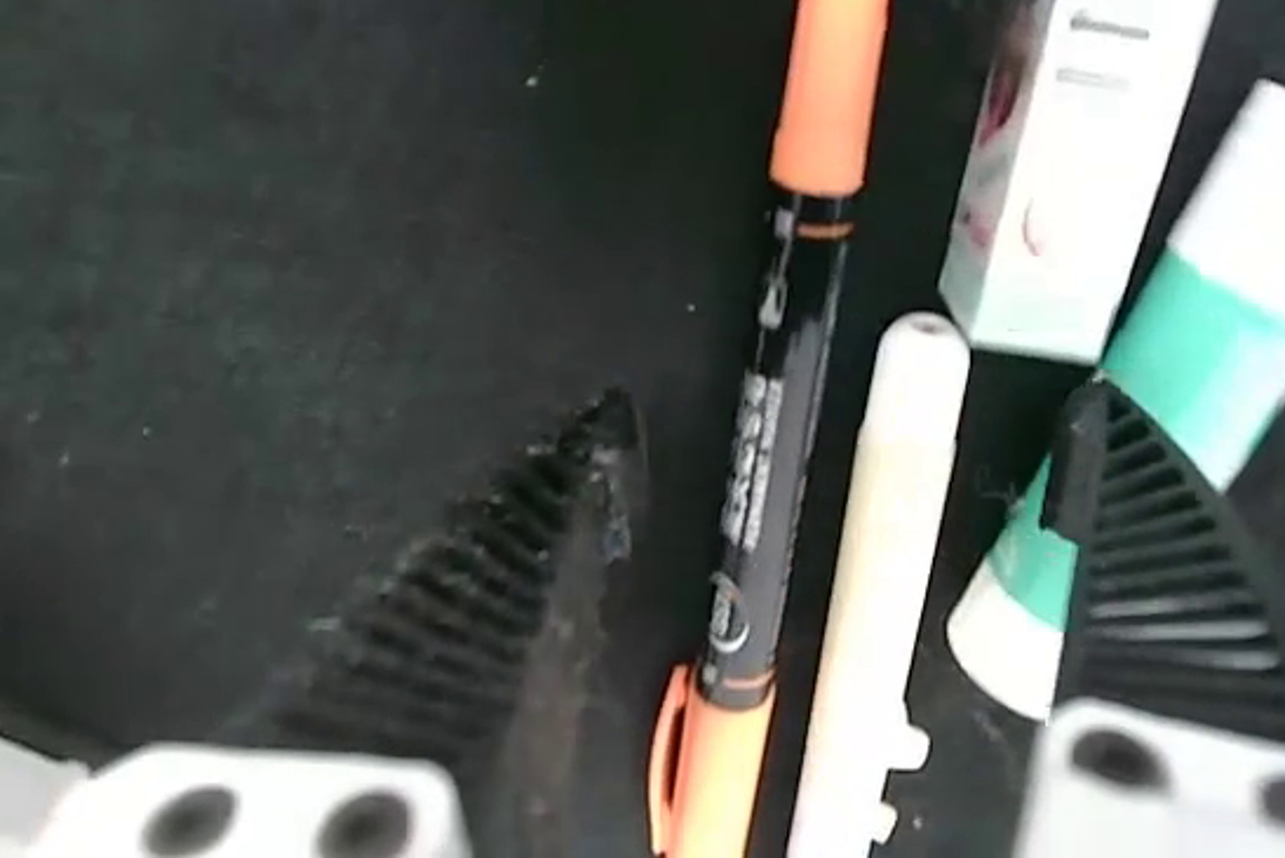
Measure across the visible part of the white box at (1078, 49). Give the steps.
Physical size ≈ 2.0 cm
Endpoints: (1004, 31), (1191, 78)
Apparent size = √((1191 − 1004)² + (78 − 31)²) = 193 px
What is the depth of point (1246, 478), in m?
0.14
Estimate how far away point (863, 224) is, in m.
0.13
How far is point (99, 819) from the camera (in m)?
0.07
